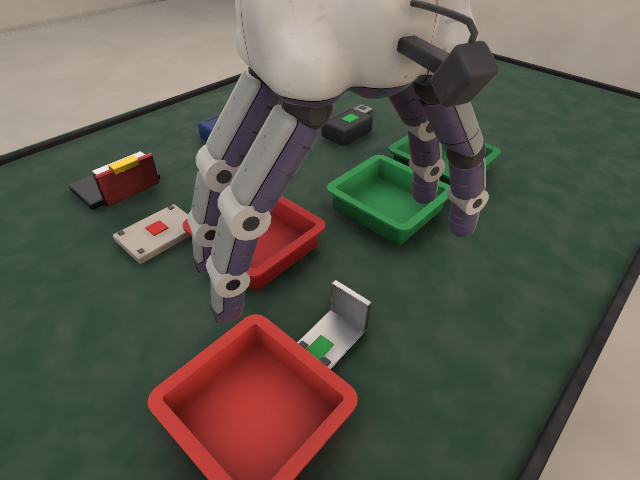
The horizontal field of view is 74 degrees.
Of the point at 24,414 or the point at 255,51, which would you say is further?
the point at 24,414

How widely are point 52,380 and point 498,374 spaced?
472 mm

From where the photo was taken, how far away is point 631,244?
0.619 m

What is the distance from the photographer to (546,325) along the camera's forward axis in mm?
508

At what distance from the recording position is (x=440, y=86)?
201 mm

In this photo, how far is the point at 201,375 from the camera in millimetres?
422

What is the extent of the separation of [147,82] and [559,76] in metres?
2.652

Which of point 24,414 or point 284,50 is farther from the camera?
point 24,414

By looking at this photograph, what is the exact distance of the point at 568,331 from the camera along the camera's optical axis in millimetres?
502

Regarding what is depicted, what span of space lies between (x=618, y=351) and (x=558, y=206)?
102.3 centimetres

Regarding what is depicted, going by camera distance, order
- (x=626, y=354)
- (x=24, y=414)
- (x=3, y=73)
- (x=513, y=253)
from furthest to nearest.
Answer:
(x=3, y=73)
(x=626, y=354)
(x=513, y=253)
(x=24, y=414)

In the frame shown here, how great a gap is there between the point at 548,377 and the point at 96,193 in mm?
667

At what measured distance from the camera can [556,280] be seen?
0.563m

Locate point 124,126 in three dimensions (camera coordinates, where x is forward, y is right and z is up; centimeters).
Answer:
(84.9, -39.0, 22.7)

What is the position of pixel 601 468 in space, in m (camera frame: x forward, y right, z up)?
(1.128, 0.747, -0.606)

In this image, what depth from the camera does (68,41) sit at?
137.74 inches

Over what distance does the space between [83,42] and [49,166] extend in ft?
11.347

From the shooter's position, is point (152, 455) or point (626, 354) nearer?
point (152, 455)

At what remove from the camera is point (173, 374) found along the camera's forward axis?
0.407 meters

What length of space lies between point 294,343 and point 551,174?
1.910 ft

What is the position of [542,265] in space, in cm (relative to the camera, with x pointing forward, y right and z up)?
(58.3, 30.5, -3.5)

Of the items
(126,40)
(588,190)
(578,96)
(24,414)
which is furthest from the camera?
(126,40)

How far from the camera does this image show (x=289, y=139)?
24.7cm
